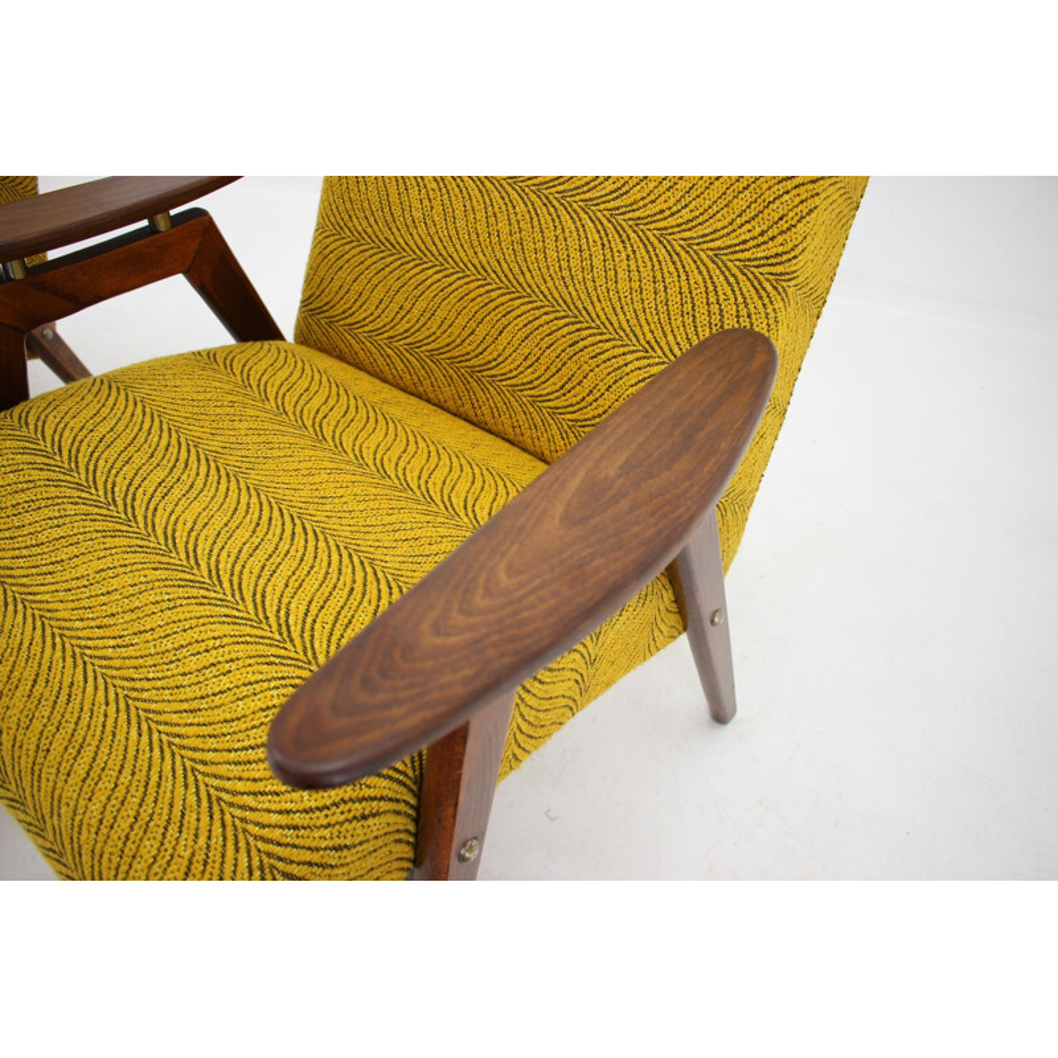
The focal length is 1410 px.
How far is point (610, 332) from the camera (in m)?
1.318
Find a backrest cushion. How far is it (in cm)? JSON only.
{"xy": [569, 291], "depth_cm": 133.6}
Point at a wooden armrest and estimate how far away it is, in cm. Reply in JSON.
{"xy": [534, 569], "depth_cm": 96.8}
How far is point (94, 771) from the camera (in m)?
1.092
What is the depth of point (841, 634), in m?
1.745
